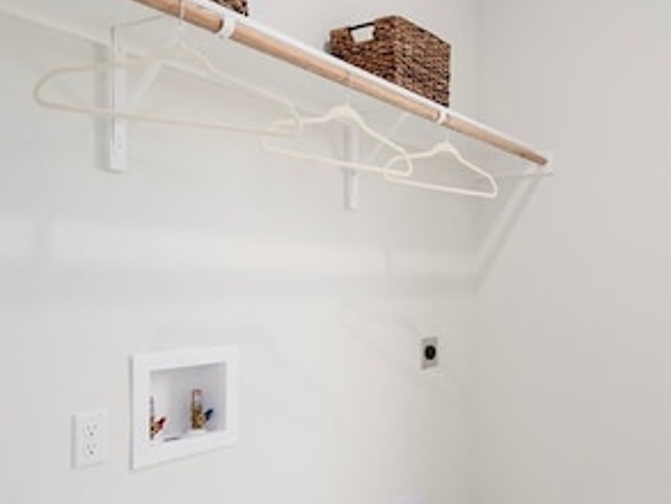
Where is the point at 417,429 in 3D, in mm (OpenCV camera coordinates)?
(336, 707, 2668)

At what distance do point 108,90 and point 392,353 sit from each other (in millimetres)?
1322

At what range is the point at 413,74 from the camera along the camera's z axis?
222 cm

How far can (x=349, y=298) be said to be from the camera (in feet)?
7.75

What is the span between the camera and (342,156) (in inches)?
92.7

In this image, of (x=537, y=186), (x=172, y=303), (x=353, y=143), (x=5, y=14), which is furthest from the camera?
(x=537, y=186)

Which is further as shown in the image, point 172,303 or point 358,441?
point 358,441

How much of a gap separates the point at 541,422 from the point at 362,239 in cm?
116

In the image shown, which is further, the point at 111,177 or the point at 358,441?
the point at 358,441

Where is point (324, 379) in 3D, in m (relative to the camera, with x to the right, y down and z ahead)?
(-0.02, 0.42, 2.25)

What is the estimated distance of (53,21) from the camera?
1561mm

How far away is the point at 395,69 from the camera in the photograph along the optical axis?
2155mm

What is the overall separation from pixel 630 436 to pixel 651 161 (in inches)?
43.6

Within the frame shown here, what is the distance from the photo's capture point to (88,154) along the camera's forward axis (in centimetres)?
169

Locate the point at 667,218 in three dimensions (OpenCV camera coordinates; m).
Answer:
(1.30, -0.14, 2.47)

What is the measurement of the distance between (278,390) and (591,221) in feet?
4.77

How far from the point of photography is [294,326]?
7.06 ft

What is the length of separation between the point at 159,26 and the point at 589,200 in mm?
1792

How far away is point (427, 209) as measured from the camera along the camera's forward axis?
274 centimetres

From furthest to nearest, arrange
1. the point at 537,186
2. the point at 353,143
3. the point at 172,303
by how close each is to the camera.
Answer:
the point at 537,186
the point at 353,143
the point at 172,303

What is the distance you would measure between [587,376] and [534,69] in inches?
52.7

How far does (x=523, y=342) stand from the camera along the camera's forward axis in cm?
286

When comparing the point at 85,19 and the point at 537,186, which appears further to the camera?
the point at 537,186
